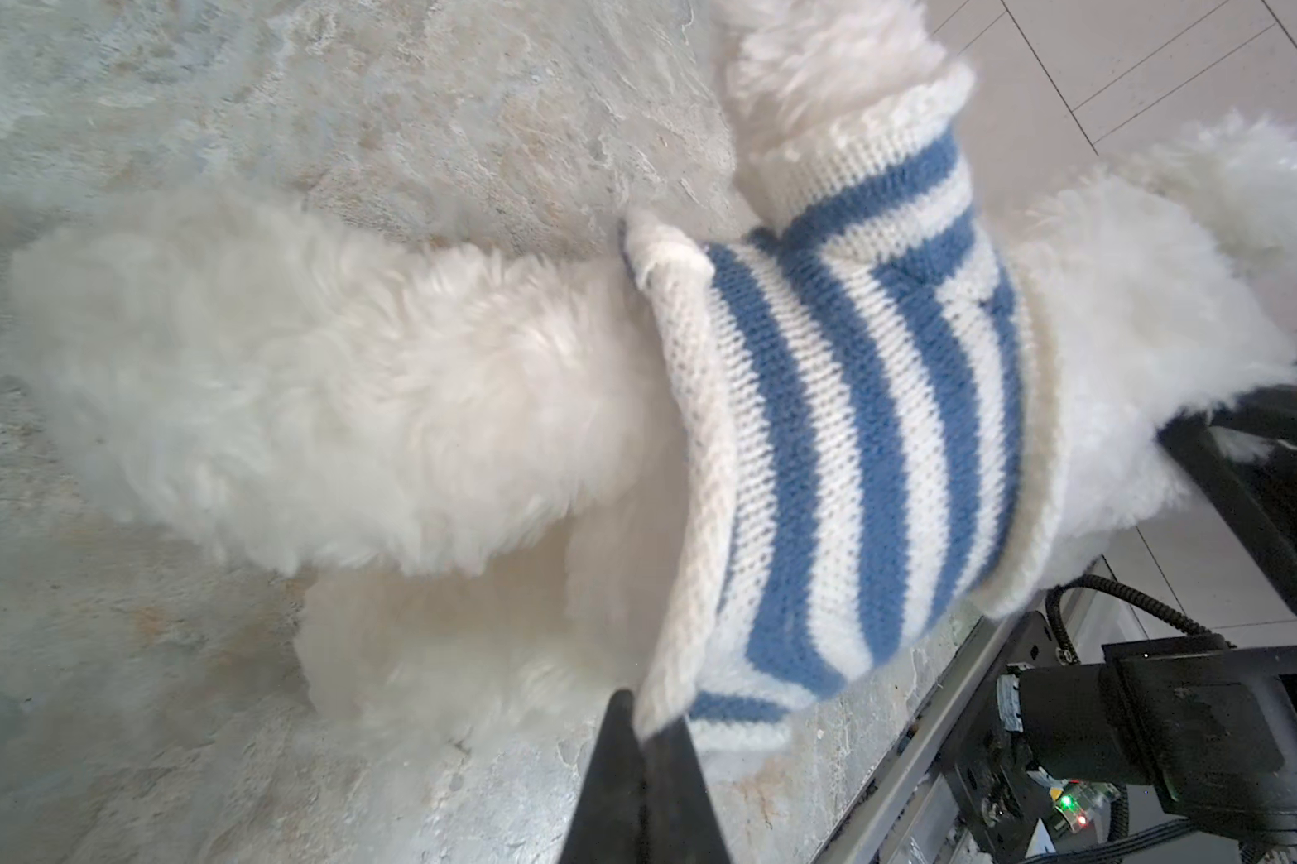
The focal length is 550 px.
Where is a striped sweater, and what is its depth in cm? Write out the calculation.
Position in the image: (843, 331)
Opposite edges: (822, 129), (837, 691)
Size in the image = √((837 - 822)² + (691 - 129)²) = 562 px
Real size ≈ 9.4 cm
Depth = focal length × real size / size in the image = 550 × 9.4 / 562 = 9.2 cm
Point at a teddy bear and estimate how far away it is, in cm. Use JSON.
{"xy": [732, 410], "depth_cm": 8.3}
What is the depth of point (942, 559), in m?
0.101
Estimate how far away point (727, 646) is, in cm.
8.7
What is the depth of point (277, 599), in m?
0.186
